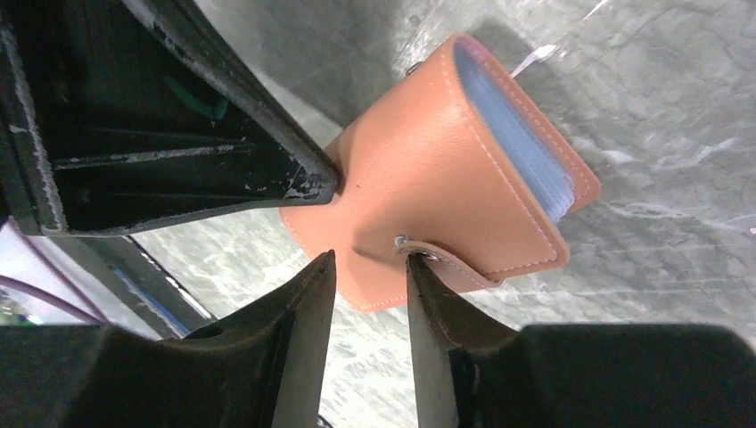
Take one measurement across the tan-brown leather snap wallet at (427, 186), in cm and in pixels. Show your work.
Physical size ≈ 7.4 cm
Edges: (364, 114), (506, 277)
Apparent size = √((506 - 364)² + (277 - 114)²) = 216 px
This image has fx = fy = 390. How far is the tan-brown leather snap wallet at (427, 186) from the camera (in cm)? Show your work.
Depth = focal length · physical size / apparent size = 390 · 7.4 / 216 = 13.4 cm
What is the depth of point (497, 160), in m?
0.111
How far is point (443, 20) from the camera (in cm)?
12.3
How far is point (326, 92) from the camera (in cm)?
15.7
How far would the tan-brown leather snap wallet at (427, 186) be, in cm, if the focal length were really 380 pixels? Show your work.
Depth = focal length · physical size / apparent size = 380 · 7.4 / 216 = 13.0 cm
